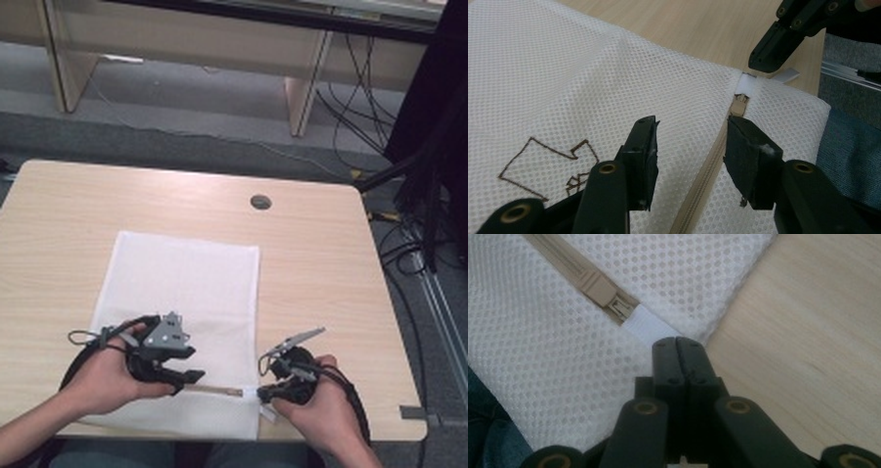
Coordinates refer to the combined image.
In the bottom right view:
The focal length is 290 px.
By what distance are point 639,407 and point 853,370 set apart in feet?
0.307

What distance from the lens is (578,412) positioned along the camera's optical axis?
0.105 meters

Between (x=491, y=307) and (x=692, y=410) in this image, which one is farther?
(x=491, y=307)

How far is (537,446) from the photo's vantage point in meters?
0.106

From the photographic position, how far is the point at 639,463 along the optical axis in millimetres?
50

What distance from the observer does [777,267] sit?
0.408 feet

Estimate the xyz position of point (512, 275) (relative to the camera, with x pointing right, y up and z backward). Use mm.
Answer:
(-76, 35, -126)

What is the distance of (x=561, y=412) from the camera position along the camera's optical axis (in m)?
0.112

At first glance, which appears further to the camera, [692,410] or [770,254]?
[770,254]

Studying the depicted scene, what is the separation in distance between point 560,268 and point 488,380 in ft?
0.199

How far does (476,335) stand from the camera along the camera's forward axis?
12.6cm

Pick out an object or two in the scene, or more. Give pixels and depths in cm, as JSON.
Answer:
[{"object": "beige slider", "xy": [607, 296], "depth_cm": 12.4}]

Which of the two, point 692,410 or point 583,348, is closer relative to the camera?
point 692,410

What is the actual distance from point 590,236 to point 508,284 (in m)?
0.045

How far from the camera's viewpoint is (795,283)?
124 mm

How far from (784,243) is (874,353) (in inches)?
2.21

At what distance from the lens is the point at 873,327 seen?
0.393 feet

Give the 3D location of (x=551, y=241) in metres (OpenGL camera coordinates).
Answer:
(-0.058, 0.052, -0.128)
